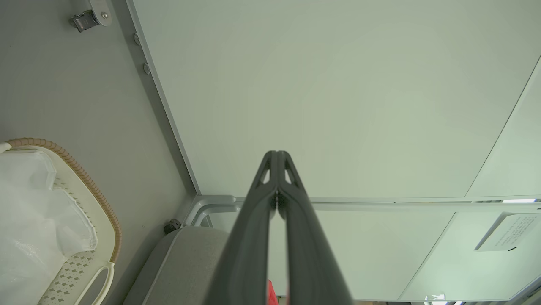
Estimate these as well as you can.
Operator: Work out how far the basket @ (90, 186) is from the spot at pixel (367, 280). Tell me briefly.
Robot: Around 59.2 inches.
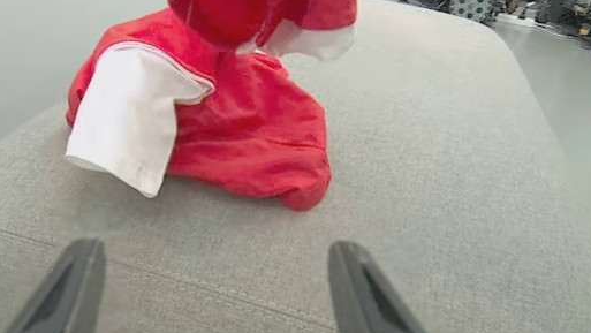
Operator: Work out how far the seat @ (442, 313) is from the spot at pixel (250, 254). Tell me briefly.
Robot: Around 5.0 inches.
